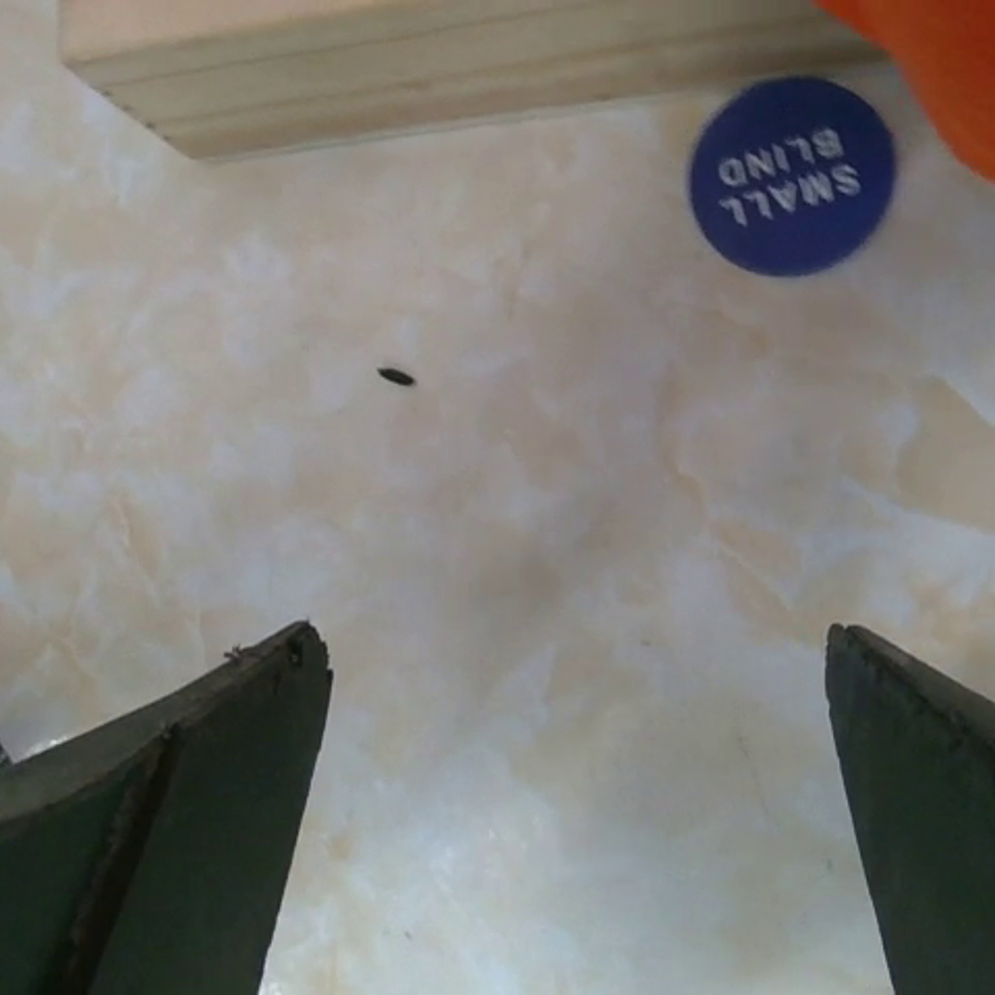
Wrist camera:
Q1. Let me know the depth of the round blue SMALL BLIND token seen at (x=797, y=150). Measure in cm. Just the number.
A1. 20.8

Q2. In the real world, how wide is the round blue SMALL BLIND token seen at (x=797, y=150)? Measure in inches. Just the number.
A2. 1.9

